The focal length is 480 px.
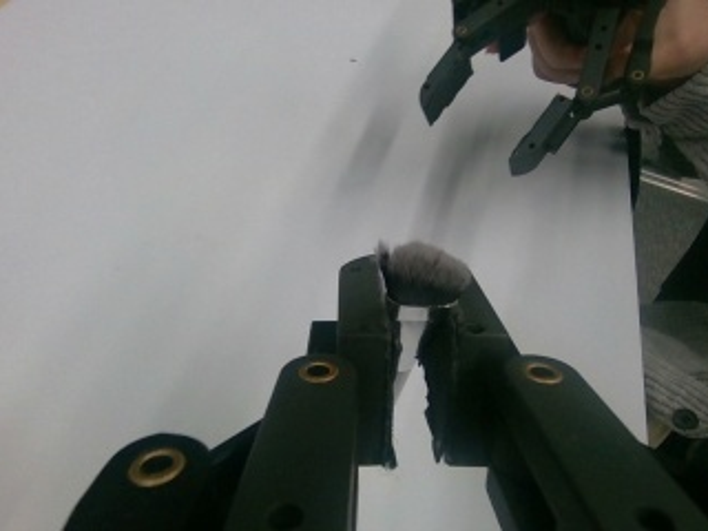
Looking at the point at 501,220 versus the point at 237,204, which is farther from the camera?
the point at 501,220

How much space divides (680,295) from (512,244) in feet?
1.096

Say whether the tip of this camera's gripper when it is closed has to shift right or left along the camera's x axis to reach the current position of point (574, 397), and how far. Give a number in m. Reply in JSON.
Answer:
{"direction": "right", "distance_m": 0.020}

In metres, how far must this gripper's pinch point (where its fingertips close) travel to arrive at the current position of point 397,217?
0.203

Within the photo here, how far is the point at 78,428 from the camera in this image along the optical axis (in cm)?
21.9

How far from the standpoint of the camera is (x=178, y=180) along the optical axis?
0.995ft

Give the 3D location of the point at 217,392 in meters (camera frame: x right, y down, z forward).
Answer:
(-0.067, 0.062, 0.236)

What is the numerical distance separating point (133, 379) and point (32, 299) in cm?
7.2

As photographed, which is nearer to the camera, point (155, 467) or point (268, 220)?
point (155, 467)

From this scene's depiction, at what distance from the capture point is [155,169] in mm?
306

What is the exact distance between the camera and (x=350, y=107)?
36.3cm

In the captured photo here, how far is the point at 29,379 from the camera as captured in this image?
22.8 cm

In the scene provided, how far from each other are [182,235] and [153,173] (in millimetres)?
52

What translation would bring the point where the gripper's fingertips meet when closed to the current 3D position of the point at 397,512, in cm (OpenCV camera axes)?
(0.9, 10.5, 10.5)

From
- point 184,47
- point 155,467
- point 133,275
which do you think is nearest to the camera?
point 155,467

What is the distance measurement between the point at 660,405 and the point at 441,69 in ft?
0.931

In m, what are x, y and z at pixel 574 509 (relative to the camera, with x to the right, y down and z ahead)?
(0.024, 0.026, 0.051)

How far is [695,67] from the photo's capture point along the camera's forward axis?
28.5 cm

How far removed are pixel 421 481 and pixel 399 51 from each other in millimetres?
338

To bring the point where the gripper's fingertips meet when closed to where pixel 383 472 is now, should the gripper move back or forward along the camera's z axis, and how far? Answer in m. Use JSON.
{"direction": "forward", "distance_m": 0.113}

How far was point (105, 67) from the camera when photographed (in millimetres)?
350

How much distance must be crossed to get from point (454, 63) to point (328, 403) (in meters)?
0.234

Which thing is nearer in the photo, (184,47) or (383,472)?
(383,472)

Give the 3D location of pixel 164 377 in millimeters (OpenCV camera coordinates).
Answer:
(-93, 55, 237)

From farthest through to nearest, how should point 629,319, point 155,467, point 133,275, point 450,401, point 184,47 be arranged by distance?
point 184,47, point 629,319, point 133,275, point 450,401, point 155,467

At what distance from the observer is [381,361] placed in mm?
79

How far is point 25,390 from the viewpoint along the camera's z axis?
22.5cm
